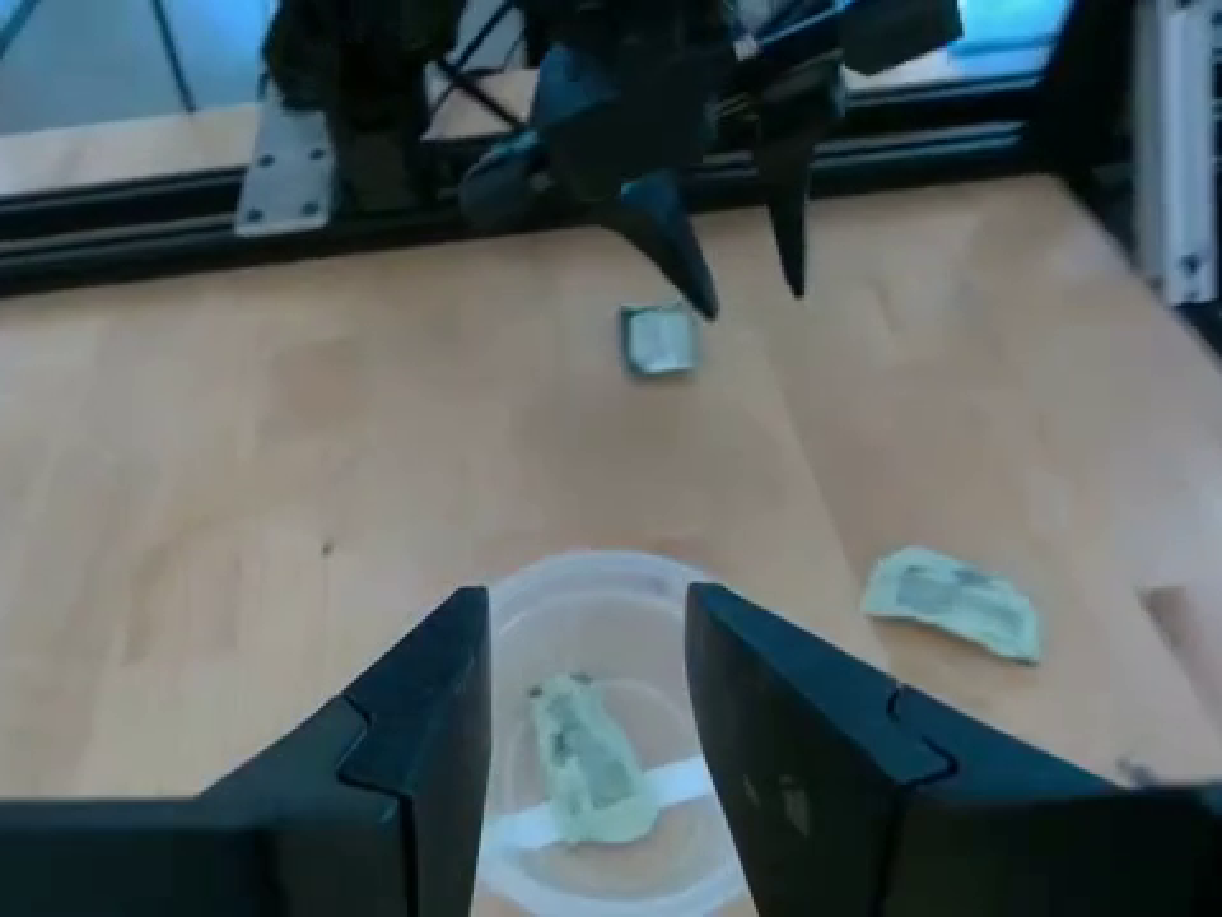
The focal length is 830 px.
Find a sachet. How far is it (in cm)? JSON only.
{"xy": [581, 755], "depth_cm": 25.5}
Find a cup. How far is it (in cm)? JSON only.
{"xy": [576, 599], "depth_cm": 25.7}
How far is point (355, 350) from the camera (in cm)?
40.8
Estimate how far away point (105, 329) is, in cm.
43.2
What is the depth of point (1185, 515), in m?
0.315
